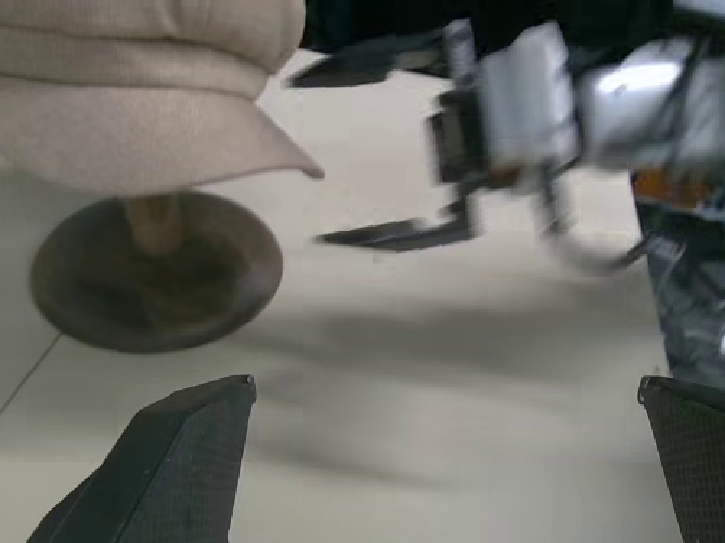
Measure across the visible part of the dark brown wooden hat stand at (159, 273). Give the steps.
Physical size ~ 15.5 cm
Opposite edges: (29, 286), (282, 262)
Size in pixels = sqrt((282 - 29)**2 + (286 - 262)**2) = 254 px
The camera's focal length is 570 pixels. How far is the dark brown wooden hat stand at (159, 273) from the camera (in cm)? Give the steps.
Distance = focal length * physical size / size in pixels = 570 * 15.5 / 254 = 34.8 cm
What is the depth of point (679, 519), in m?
0.09
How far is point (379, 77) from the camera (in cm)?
28.3
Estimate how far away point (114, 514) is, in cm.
6.0
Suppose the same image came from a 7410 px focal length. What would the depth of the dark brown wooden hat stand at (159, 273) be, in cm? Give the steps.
Distance = focal length * physical size / size in pixels = 7410 * 15.5 / 254 = 452.2 cm
